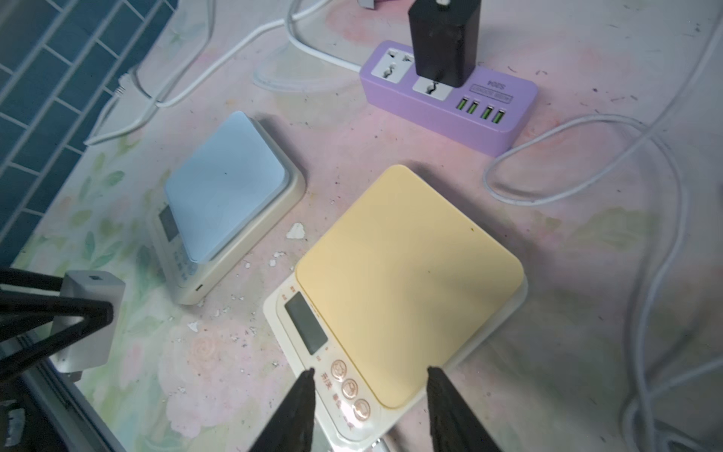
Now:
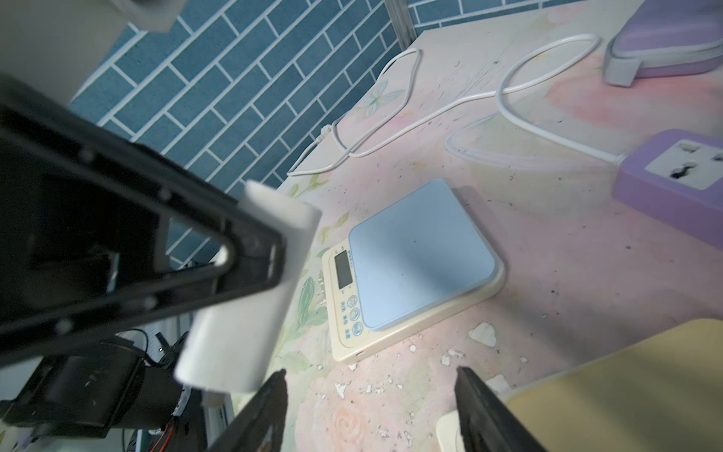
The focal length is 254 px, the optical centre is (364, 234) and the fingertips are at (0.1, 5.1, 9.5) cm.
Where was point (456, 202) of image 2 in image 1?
[253, 128]
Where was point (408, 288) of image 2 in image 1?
[224, 215]
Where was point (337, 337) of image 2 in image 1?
[175, 283]
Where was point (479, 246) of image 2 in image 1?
[273, 161]
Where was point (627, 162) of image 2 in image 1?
[362, 70]
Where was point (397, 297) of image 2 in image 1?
[217, 225]
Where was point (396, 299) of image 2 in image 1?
[217, 227]
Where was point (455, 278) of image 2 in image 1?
[259, 192]
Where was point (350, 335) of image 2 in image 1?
[186, 276]
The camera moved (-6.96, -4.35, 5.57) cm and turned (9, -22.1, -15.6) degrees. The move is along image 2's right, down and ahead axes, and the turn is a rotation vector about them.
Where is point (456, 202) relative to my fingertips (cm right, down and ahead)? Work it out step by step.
Same point in image 1: (253, 128)
Lens distortion: small
With the camera's turn undone = (253, 128) rotated by (-9, 22.1, 15.6) degrees = (382, 167)
Disparity in x = 382 − 456 = -74 px
Pixels from centre = 382 − 364 = 18 px
Depth = (focal length × move right − pixels from centre × move ahead) ÷ disparity = (254 × (-6.96) − 18 × 5.57) ÷ (-74) = (-1767.84 − 100.26) ÷ (-74) = -1868.1 ÷ (-74) = 25.2 cm
Right of the camera ≈ 9.2 cm
Down from the camera ≈ -2.9 cm
From the fingertips = (right, down, depth) − fingertips = (9.2, -2.9, 25.2) − (0.1, 5.1, 9.5) = (9.1, -8.0, 15.7) cm
Between the fingers? no
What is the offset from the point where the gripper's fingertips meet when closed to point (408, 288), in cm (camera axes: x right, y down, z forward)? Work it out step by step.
Same point in image 1: (224, 215)
Lens distortion: small
With the camera's turn undone = (224, 215) rotated by (-9, 22.1, 15.6) degrees = (337, 235)
Disparity in x = 337 − 408 = -71 px
Pixels from centre = 337 − 364 = -27 px
Depth = (focal length × move right − pixels from centre × move ahead) ÷ disparity = (254 × (-6.96) − (-27) × 5.57) ÷ (-71) = (-1767.84 − (-150.39)) ÷ (-71) = -1617.45 ÷ (-71) = 22.8 cm
Right of the camera ≈ 3.9 cm
Down from the camera ≈ 4.5 cm
From the fingertips = (right, down, depth) − fingertips = (3.9, 4.5, 22.8) − (0.1, 5.1, 9.5) = (3.8, -0.6, 13.3) cm
Between the fingers? no
